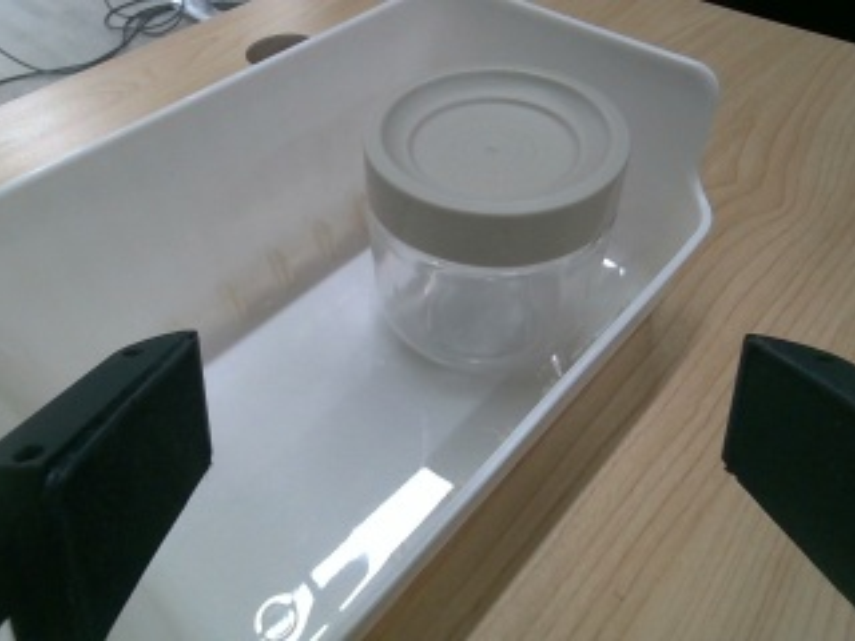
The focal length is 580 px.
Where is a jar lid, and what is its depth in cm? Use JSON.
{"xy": [498, 145], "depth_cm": 17.7}
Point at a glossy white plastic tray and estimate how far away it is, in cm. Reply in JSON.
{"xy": [185, 228], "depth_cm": 20.8}
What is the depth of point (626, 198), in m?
0.234
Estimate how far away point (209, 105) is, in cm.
19.2
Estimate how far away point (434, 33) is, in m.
0.244
